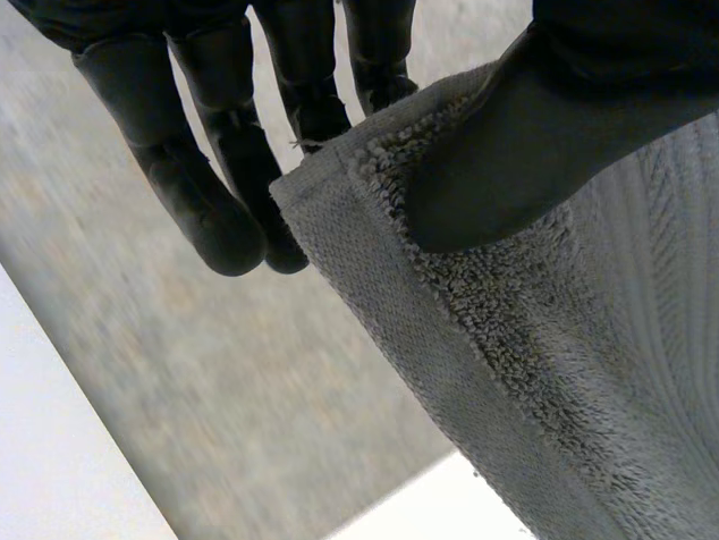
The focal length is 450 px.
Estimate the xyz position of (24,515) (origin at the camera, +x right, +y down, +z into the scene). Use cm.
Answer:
(-37.5, 27.5, 49.2)

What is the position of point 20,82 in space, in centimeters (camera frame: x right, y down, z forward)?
(-45.4, -25.2, 59.6)

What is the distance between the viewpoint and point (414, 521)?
22.47 inches

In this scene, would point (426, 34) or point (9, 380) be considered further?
point (426, 34)

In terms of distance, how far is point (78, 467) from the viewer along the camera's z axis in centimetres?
55.3

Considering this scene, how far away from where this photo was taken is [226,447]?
0.62 meters

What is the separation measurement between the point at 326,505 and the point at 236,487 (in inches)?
5.17

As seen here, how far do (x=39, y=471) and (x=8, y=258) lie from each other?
276 mm

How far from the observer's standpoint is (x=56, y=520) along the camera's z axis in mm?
510

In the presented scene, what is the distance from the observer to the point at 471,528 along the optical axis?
1.675ft

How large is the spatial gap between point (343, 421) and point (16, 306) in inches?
18.29

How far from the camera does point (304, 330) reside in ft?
2.09

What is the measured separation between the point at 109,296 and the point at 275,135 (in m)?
0.32

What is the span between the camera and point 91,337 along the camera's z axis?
601mm

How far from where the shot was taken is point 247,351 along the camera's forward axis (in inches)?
24.67

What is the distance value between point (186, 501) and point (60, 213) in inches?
17.02

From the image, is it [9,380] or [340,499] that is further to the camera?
[340,499]

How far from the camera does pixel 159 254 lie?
61.2 cm

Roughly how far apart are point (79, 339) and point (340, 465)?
403 mm

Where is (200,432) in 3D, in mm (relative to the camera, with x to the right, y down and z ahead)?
(-223, 228, 618)
